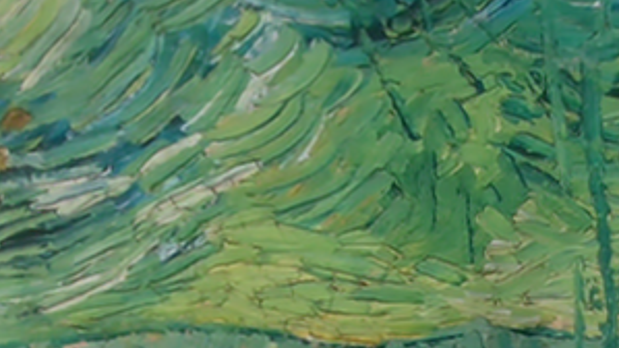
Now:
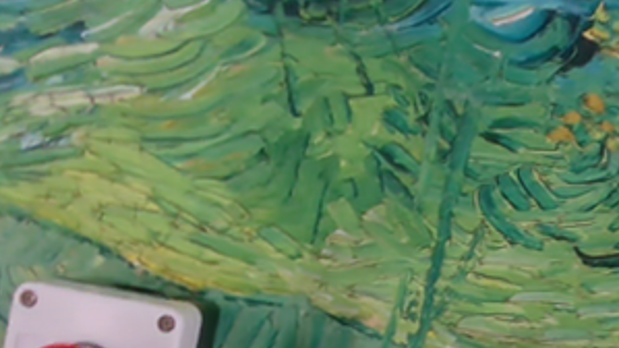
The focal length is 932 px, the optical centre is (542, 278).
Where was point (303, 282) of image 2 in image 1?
[476, 305]
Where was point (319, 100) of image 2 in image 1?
[433, 115]
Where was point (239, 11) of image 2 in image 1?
[326, 53]
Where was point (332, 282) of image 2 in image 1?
[505, 296]
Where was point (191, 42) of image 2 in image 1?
[290, 101]
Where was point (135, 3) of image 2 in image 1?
[223, 80]
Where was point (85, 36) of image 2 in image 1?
[186, 129]
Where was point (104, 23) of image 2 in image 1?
[200, 111]
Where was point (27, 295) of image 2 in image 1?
out of view
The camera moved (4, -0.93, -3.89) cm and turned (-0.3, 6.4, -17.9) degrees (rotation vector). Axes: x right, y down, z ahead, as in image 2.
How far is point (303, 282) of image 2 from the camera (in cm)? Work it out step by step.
Match in image 1: (476, 305)
Lens distortion: small
Without the rotation = (476, 305) rotated by (0.3, -6.4, 17.9) degrees = (367, 262)
Parallax in x = 367 - 303 = 64 px
Pixels from centre = 367 - 542 = -175 px
Depth = (focal length * move right - pixels from centre * move ahead) / parallax = (932 * 4 - (-175) * (-3.89)) / 64 = (3728 - 680.75) / 64 = 3047.25 / 64 = 47.6 cm
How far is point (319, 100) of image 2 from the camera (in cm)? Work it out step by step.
Match in image 1: (433, 115)
Lens distortion: small
Without the rotation = (433, 115) rotated by (0.3, -6.4, 17.9) degrees = (385, 65)
Parallax in x = 385 - 319 = 66 px
Pixels from centre = 385 - 542 = -157 px
Depth = (focal length * move right - pixels from centre * move ahead) / parallax = (932 * 4 - (-157) * (-3.89)) / 66 = (3728 - 610.73) / 66 = 3117.27 / 66 = 47.2 cm
